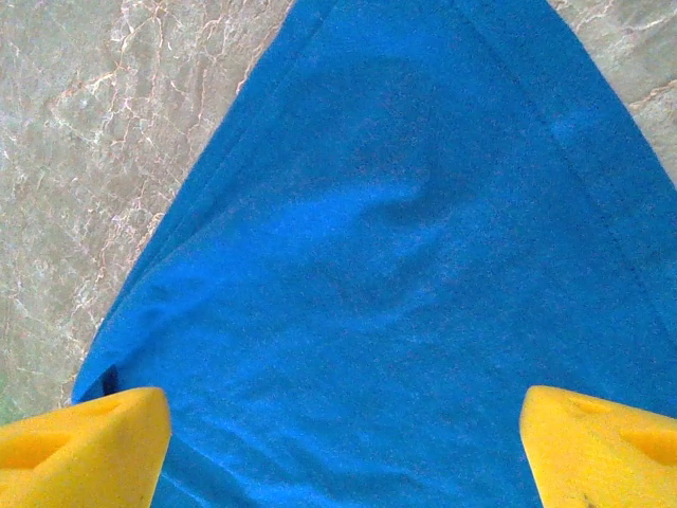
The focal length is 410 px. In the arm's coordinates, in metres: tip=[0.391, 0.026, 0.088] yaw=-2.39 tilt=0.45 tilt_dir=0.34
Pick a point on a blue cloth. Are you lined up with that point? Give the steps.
Blue cloth: pixel (419, 228)
Going straight down, the gripper lands at: (417, 299)
Error right in the picture ≈ 0.000 m
Error up in the picture ≈ 0.028 m
Picture right, in the arm's axes = (cos(yaw), sin(yaw)) = (cos(-2.39), sin(-2.39)) = (-0.731, -0.683)
Picture up, in the arm's axes = (-sin(yaw), cos(yaw)) = (0.683, -0.731)
Move = error right × picture right + error up × picture up = 0.000 × (-0.731, -0.683) + 0.028 × (0.683, -0.731) = (0.019, -0.020) m
Target = tip + move = (0.391, 0.026) + (0.019, -0.020) = (0.410, 0.006) m
Distance to move = √(0.019² + (-0.020)²) = 0.028 m
Lined up (within 0.02 m)? 0.028 ≥ 0.02, so no
